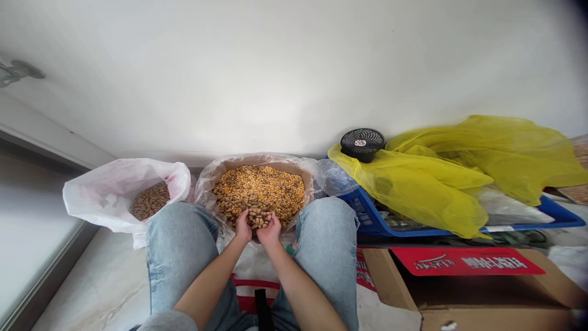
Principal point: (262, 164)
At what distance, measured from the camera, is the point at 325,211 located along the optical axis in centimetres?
37.0

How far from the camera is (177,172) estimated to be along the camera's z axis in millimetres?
654

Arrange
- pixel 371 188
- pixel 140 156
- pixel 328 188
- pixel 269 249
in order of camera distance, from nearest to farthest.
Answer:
1. pixel 269 249
2. pixel 371 188
3. pixel 328 188
4. pixel 140 156

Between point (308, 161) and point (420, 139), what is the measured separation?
0.46 metres

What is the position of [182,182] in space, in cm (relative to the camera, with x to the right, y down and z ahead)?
(-32.6, 9.9, 58.9)

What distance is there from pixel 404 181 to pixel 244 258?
0.77 metres

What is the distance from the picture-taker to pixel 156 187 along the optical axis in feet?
2.67

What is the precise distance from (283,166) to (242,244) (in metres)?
0.48

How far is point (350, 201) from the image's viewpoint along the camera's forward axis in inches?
22.31

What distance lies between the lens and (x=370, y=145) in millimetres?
556

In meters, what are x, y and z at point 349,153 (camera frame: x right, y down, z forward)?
(0.369, -0.063, 0.612)

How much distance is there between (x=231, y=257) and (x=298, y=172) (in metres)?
0.54

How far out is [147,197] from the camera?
30.05 inches

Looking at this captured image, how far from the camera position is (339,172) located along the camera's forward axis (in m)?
0.56

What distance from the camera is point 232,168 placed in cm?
76.4

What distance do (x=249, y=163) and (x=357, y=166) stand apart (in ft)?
1.54

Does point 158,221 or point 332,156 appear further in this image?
point 332,156

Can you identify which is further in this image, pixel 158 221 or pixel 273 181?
pixel 273 181

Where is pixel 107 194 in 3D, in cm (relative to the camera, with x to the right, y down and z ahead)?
(-65.3, 16.8, 61.0)

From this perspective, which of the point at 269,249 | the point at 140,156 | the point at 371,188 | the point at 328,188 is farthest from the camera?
the point at 140,156

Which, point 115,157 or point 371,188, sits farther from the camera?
point 115,157

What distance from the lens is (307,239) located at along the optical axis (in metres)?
0.37

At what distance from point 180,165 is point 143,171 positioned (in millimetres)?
166
